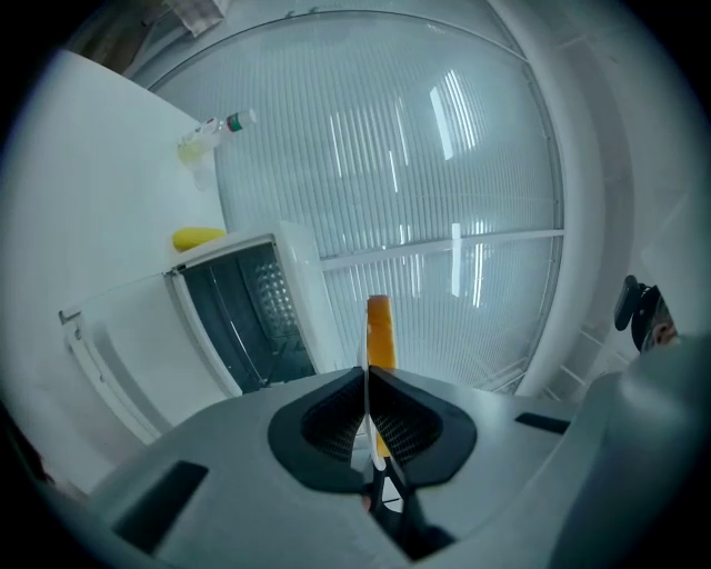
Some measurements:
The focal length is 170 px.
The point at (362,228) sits 0.493 meters from the camera.
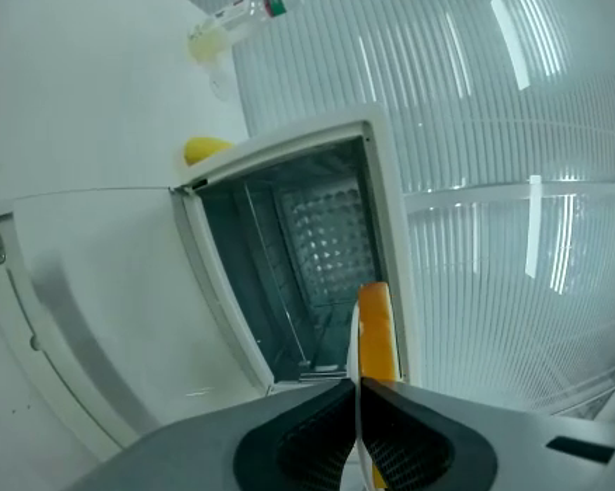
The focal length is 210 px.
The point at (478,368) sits 0.471 meters from the camera.
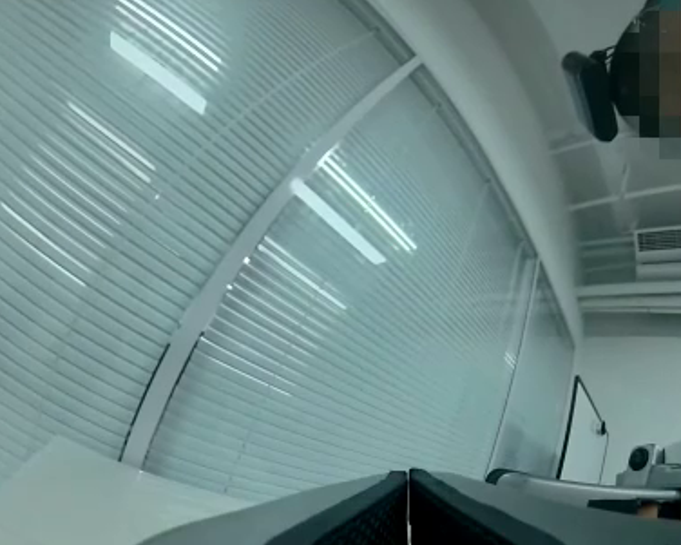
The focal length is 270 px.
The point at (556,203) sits 1.654 meters from the camera.
